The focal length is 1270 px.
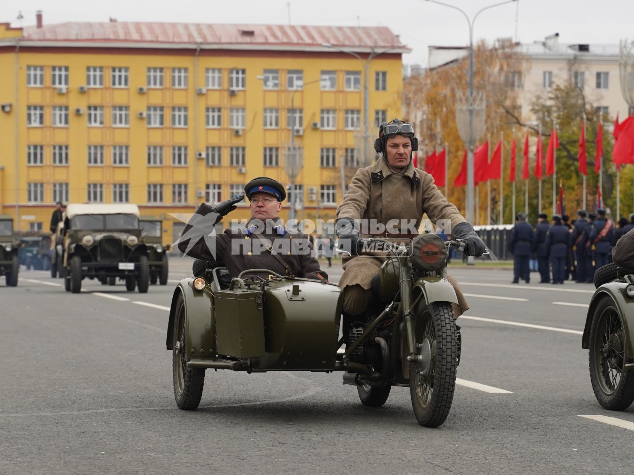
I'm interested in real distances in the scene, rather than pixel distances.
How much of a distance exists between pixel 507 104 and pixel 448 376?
205ft

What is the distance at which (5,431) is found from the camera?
24.1 ft

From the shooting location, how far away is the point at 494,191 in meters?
70.2

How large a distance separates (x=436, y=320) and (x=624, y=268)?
1.84 m

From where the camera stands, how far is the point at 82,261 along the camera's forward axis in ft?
91.0

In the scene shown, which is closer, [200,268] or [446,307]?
[446,307]

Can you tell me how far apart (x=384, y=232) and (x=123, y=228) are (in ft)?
72.4

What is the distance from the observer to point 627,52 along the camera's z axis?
3418cm

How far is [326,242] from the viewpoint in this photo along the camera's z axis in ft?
169

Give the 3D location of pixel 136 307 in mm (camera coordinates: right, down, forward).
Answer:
(-3015, 1167, 21167)

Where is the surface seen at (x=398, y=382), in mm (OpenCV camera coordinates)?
(488, 871, 7636)

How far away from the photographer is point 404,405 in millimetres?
8535

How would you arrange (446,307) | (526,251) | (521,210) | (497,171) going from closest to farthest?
(446,307) < (526,251) < (497,171) < (521,210)

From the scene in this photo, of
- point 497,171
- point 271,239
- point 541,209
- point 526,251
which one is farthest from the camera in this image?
point 541,209

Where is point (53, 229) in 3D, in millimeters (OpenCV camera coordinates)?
(-6788, -206, 32673)

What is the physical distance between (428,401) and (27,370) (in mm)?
5024

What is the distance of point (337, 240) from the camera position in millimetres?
7665

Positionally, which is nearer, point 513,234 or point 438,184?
point 513,234

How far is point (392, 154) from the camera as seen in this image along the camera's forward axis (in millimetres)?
8082

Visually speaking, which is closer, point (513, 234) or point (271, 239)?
point (271, 239)

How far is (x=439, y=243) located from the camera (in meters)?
7.28

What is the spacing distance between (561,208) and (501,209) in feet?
12.7

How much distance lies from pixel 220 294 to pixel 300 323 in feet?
2.37
